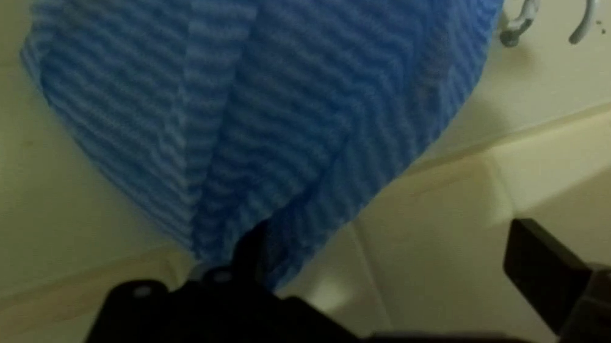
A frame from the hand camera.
Query: Checking: how far is the spot at pixel x=52, y=217 from my camera right now (mm)? Tell me briefly.
Result: 168 mm.
Query: I want to know how far the spot at pixel x=305, y=152 is from the spot at pixel x=35, y=106. Use mm. Tell me briefly.
Result: I'd say 115 mm.
Query: What's the distance to the spot at pixel x=305, y=152 from the camera position (mm)? Tell me briefly.
Result: Looks like 146 mm.
